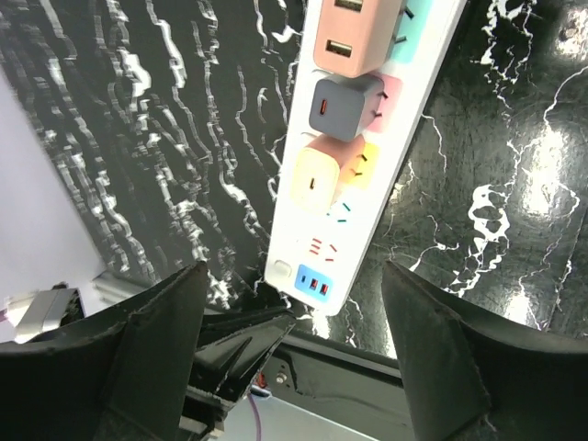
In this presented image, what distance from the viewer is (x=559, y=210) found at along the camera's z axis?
0.725ft

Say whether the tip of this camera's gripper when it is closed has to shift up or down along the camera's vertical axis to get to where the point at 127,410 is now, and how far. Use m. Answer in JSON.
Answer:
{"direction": "down", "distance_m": 0.022}

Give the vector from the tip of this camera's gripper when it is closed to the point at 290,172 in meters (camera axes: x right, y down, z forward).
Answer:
(-0.003, -0.058, 0.116)

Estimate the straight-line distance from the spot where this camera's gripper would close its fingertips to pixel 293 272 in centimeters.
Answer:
17.4

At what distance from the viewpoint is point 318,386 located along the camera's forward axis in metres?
0.456

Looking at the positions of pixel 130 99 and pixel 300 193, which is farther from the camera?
pixel 130 99

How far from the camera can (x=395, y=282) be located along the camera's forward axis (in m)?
0.128

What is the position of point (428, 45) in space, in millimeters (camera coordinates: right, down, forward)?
(68, -93, 184)

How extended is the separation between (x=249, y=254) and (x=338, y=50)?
262 mm

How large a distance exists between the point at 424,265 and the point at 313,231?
9.4 centimetres

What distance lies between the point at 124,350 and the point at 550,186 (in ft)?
0.792

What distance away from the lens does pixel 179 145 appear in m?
0.351

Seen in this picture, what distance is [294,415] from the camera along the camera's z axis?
0.535 meters

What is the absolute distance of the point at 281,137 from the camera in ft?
0.953

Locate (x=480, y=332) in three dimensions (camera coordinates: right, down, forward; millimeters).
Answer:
(39, 23, 75)

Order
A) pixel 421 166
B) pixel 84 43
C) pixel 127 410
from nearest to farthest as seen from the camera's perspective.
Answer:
1. pixel 127 410
2. pixel 421 166
3. pixel 84 43

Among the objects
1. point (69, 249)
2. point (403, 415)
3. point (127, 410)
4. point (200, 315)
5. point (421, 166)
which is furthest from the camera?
point (69, 249)

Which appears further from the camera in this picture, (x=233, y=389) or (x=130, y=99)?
(x=130, y=99)

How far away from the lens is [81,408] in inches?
2.51

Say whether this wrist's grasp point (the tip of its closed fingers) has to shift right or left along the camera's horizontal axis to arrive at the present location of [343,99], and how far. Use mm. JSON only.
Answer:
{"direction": "right", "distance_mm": 25}

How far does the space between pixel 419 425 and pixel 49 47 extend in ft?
1.515

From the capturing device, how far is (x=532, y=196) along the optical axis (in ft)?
0.735

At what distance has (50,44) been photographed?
1.192 ft

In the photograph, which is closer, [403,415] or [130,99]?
[130,99]

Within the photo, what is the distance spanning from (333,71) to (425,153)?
0.106 meters

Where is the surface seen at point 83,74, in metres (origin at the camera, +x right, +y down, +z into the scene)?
(-0.220, -0.153, 0.365)

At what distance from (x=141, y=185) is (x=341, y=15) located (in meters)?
0.333
